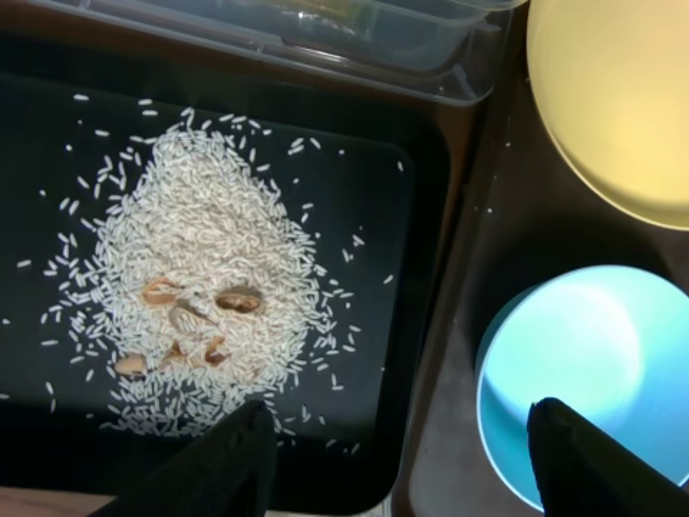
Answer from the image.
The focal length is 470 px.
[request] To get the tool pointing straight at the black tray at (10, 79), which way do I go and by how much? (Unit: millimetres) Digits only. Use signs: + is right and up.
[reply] (-185, 53)
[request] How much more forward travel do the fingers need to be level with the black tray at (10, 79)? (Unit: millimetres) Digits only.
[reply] 164
